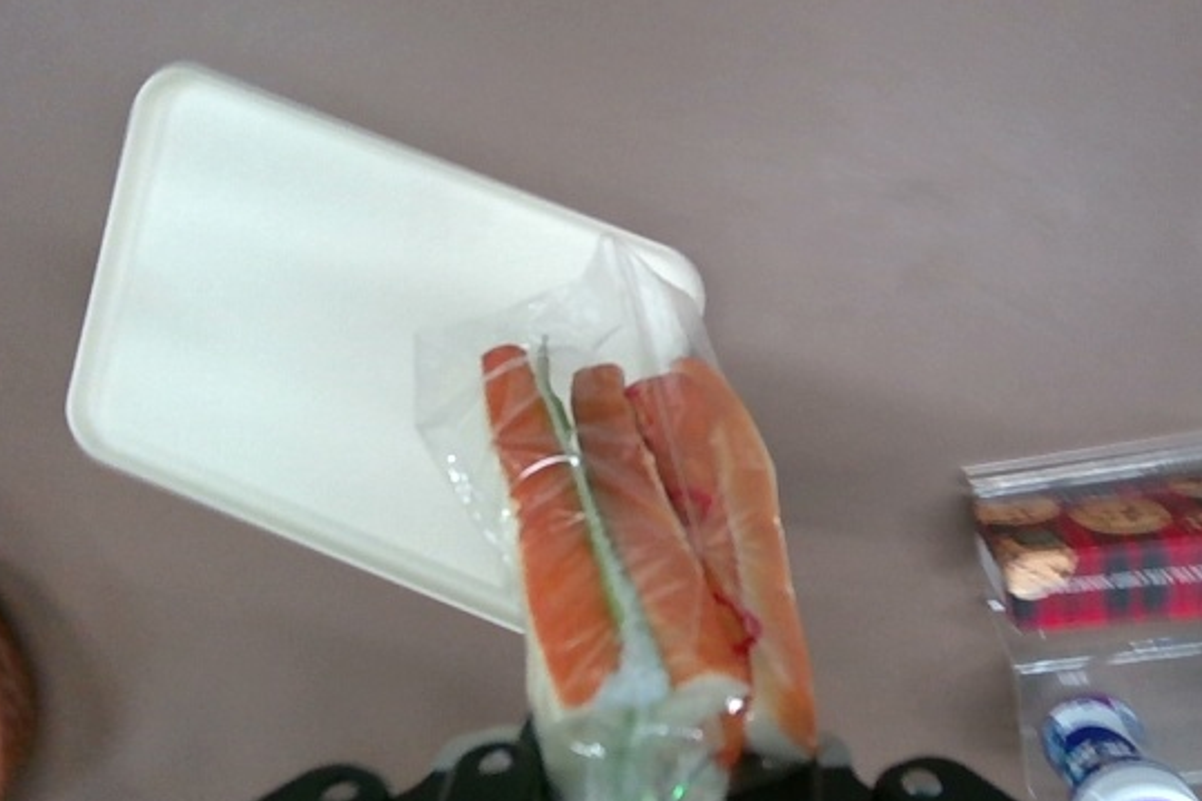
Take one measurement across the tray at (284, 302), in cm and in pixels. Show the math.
Real size ≈ 27.7 cm
Edge pixels: (283, 539), (436, 158)
Apparent size = √((436 − 283)² + (539 − 158)²) = 411 px
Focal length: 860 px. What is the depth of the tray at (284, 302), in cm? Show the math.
Distance = focal length × real size ÷ apparent size = 860 × 27.7 ÷ 411 = 58.0 cm
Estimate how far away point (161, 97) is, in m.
0.544
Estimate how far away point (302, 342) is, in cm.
55.6
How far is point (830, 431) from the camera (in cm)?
52.8
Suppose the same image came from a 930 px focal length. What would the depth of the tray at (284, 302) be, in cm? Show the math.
Distance = focal length × real size ÷ apparent size = 930 × 27.7 ÷ 411 = 62.7 cm
